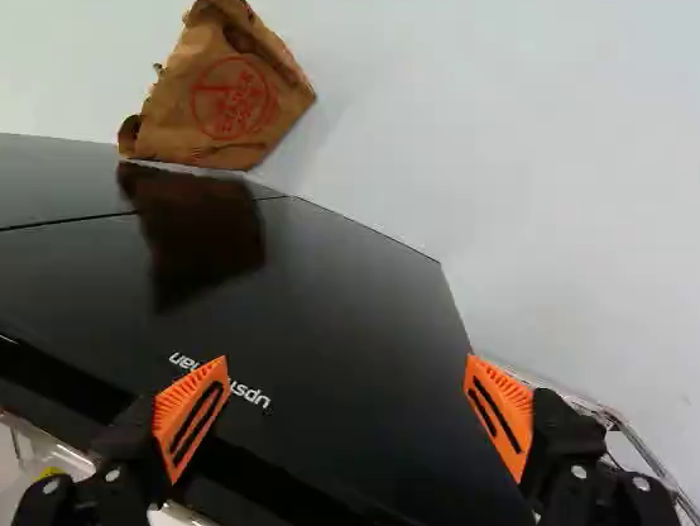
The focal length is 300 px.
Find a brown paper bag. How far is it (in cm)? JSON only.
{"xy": [228, 89], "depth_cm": 62.9}
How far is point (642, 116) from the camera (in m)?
0.68
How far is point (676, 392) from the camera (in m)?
0.88
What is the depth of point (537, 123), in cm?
72.8
